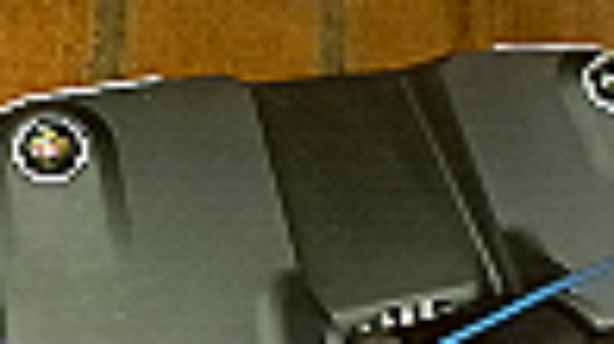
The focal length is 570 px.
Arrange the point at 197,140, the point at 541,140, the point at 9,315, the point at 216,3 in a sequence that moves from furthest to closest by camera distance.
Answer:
the point at 216,3 → the point at 541,140 → the point at 197,140 → the point at 9,315

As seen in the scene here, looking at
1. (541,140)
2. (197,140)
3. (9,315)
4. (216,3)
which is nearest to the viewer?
(9,315)

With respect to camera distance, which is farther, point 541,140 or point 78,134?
point 541,140

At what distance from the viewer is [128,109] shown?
0.455 metres

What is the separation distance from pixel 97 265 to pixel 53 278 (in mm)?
32

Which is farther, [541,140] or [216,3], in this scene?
[216,3]

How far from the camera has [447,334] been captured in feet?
1.297

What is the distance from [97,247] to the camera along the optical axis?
16.04 inches

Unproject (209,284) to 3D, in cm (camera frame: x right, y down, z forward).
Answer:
(-7.2, 8.4, 41.3)

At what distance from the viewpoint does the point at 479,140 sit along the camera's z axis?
54.8 centimetres

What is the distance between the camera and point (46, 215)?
406 mm

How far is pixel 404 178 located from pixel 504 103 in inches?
5.12

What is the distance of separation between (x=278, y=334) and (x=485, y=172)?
9.87 inches

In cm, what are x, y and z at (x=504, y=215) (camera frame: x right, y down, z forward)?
(17.3, 4.0, 52.2)

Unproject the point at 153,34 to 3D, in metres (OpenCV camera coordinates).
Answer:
(-0.214, -0.192, 0.786)

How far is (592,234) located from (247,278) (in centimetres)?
32.9

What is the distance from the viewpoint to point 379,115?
55.8 centimetres

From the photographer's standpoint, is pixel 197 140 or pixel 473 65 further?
pixel 473 65

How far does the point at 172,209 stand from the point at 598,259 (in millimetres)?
382

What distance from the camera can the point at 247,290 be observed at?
0.417m

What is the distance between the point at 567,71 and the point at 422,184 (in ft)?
0.680

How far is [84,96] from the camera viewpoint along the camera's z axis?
44.7cm

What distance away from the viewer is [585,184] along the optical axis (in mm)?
567
